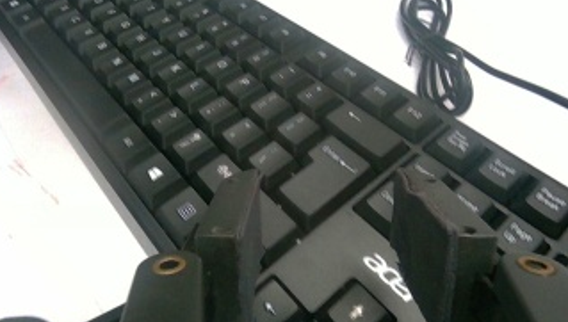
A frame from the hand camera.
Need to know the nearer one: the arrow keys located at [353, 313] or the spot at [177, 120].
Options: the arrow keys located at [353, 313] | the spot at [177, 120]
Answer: the arrow keys located at [353, 313]
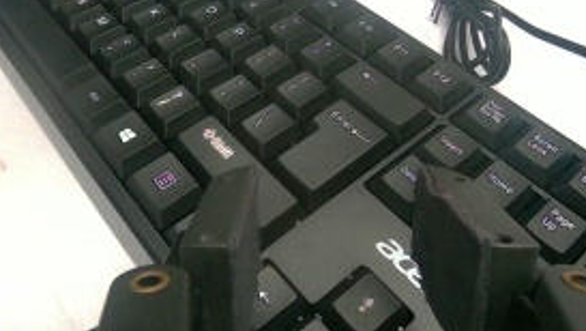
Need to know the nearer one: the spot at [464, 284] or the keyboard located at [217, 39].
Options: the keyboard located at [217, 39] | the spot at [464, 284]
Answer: the spot at [464, 284]
